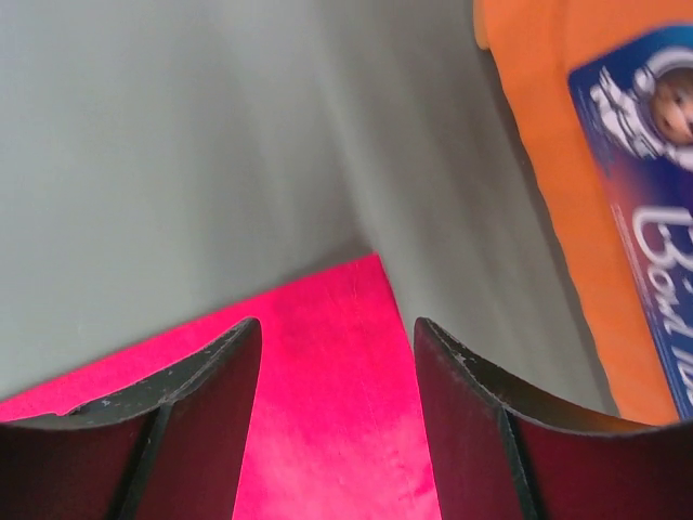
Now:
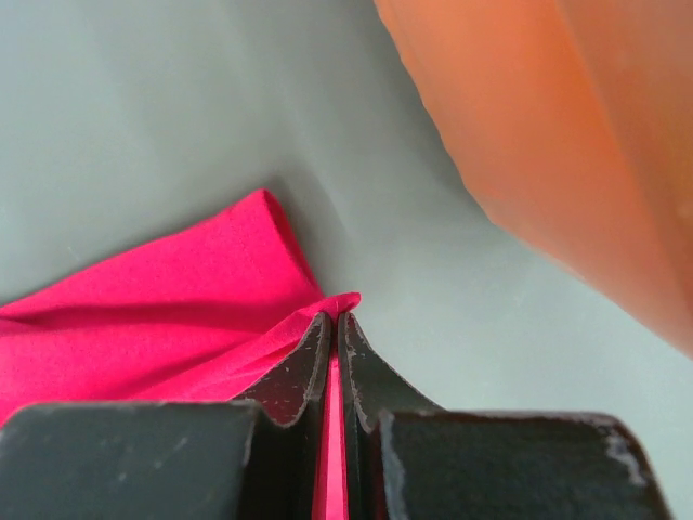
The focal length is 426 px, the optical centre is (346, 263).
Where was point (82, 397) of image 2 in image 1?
out of view
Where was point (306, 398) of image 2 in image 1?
on the gripper
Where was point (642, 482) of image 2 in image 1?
on the gripper
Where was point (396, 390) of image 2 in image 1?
on the gripper
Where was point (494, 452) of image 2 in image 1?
on the gripper
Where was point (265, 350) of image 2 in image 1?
out of view
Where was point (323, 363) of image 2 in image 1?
on the gripper
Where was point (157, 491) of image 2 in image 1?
on the gripper
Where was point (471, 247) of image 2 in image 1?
out of view
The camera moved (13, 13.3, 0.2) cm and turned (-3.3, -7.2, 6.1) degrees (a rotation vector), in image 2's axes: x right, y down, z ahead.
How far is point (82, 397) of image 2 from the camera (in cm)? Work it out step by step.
Match in image 1: out of view, so can't triangulate
Estimated depth ≈ 19.5 cm
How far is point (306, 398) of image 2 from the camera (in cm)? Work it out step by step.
Match in image 1: it moves with the camera, so can't triangulate
Estimated depth ≈ 7.8 cm
